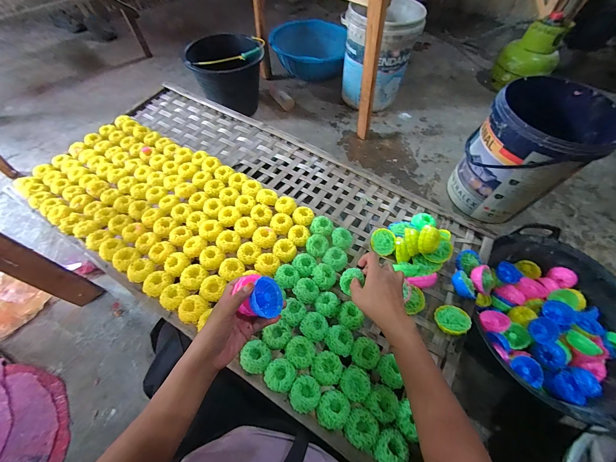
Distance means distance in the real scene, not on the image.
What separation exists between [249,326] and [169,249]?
290 mm

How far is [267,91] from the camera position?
1.31 m

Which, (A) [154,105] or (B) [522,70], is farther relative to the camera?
(B) [522,70]

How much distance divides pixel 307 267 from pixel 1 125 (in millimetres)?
1439

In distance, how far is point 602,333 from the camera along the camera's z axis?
61.9 cm

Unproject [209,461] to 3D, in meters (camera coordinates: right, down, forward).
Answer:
(-0.139, 0.323, 0.365)

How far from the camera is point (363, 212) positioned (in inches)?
26.73

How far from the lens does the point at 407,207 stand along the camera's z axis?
2.294 ft

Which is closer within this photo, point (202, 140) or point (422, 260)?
point (422, 260)

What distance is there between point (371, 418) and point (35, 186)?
96.7 centimetres

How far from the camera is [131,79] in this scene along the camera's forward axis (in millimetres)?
1357

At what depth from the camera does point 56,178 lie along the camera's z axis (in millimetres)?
714

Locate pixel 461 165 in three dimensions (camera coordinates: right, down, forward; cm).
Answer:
(53.9, -23.2, 91.3)

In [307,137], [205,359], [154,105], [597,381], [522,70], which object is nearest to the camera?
[205,359]

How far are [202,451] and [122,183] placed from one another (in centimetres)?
64.1

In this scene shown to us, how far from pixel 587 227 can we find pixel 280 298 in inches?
45.64

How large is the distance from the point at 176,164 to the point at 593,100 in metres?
1.19

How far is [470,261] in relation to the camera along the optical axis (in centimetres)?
57.8

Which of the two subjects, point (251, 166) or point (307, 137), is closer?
point (251, 166)

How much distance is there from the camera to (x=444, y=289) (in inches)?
22.72

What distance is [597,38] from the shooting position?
4.563 ft

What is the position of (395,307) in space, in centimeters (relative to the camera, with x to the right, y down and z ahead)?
(14.0, 12.2, 41.4)

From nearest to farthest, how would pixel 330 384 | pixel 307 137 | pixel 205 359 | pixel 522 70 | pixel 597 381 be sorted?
pixel 205 359 → pixel 330 384 → pixel 597 381 → pixel 307 137 → pixel 522 70
